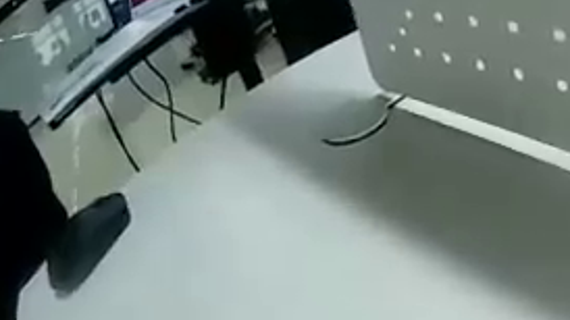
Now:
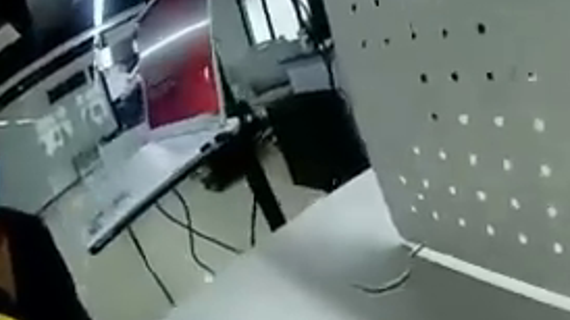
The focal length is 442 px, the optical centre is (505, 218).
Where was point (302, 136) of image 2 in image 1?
[297, 18]
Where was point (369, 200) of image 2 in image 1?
[351, 58]
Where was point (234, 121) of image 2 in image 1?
out of view
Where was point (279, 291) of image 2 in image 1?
[240, 151]
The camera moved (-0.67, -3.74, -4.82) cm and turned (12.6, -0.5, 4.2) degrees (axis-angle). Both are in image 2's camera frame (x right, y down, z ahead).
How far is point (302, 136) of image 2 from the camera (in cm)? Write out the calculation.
Match in image 1: (297, 18)
Lens distortion: too large to triangulate
Depth ≈ 233.2 cm
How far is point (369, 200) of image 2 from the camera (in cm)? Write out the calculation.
Match in image 1: (351, 58)
Lens distortion: too large to triangulate
Depth ≈ 47.5 cm
